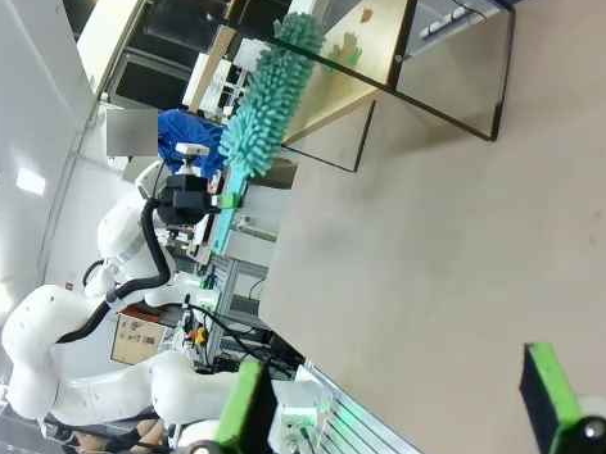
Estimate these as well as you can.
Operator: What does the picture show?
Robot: A white robot arm holds a fluffy teal duster beside a wooden and black metal frame piece on a plain tan surface, with a cluttered workspace behind.
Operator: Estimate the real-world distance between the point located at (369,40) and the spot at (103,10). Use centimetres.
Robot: Approximately 484.6 cm.
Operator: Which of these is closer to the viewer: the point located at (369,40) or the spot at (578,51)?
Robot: The spot at (578,51) is the nearer one.
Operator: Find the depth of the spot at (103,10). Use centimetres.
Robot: Depth: 432.3 cm.
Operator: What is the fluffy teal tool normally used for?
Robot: It is normally used for dusting surfaces.
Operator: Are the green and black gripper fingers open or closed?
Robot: The gripper fingers are open, with a wide gap between them.
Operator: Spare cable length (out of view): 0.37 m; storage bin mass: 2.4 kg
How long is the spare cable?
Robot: 0.37 m
